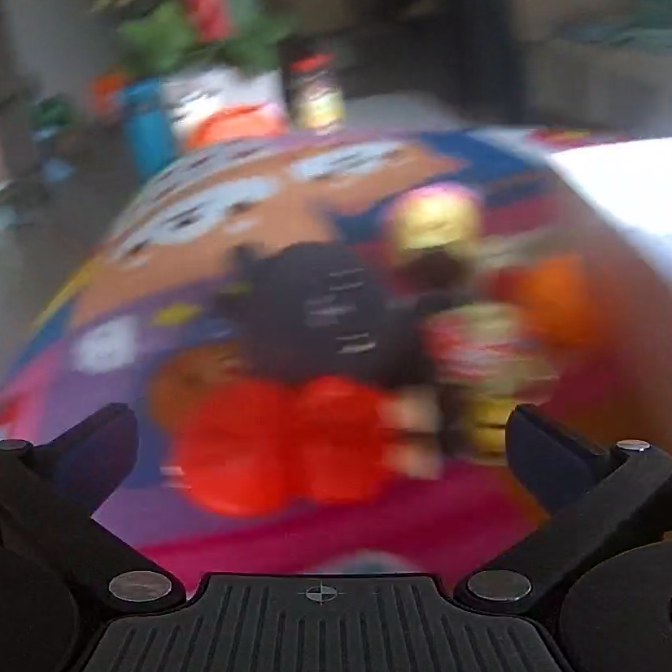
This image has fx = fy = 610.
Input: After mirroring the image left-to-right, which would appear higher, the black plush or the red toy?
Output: The black plush
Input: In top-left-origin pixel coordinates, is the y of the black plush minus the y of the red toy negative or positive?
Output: Negative
